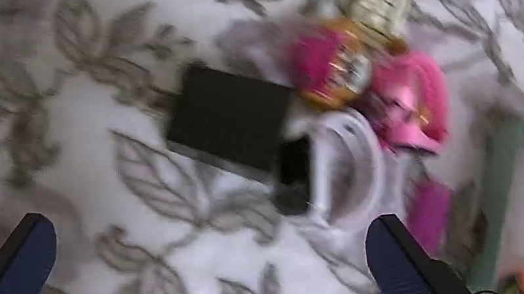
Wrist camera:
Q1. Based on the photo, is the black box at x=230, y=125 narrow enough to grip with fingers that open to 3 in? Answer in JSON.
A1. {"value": true}

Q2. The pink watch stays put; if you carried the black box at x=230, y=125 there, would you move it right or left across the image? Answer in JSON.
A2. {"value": "right"}

